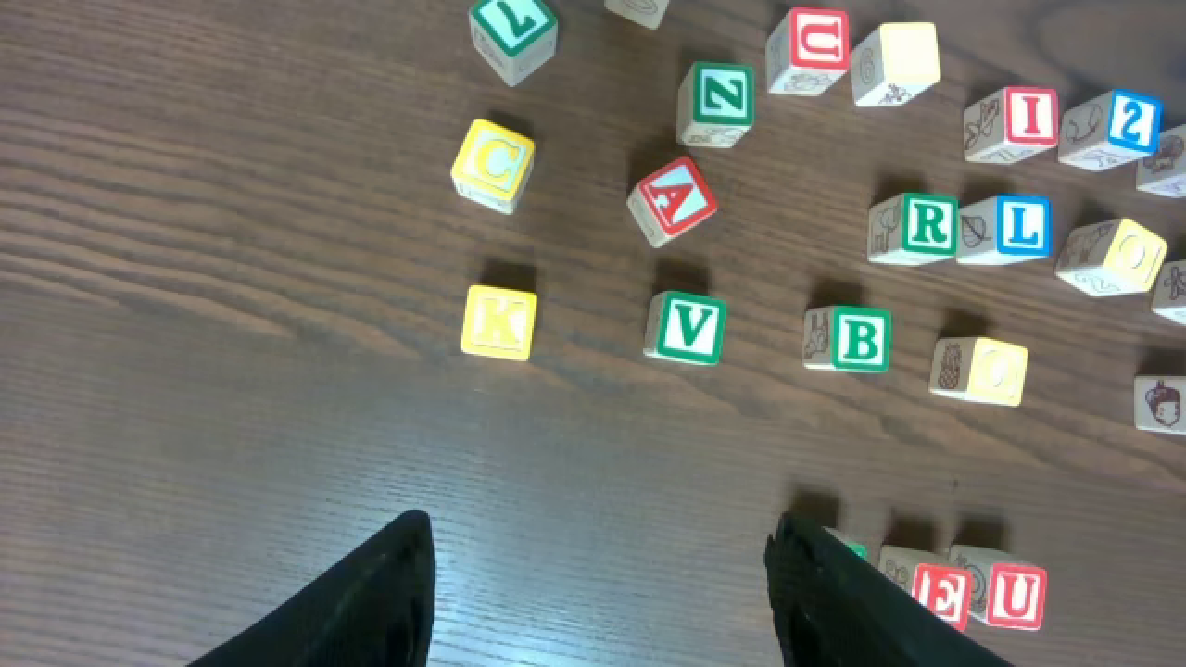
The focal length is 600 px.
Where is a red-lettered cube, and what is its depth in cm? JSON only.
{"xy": [673, 204], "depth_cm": 27.7}
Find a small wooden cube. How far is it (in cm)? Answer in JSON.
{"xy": [1114, 252], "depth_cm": 30.5}
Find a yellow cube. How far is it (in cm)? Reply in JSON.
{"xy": [501, 308], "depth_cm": 26.5}
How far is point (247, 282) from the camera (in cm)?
28.0
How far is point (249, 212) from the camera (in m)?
0.282
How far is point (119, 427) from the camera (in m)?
0.271
